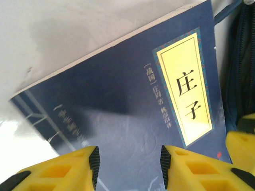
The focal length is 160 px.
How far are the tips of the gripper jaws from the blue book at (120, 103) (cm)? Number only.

3.2

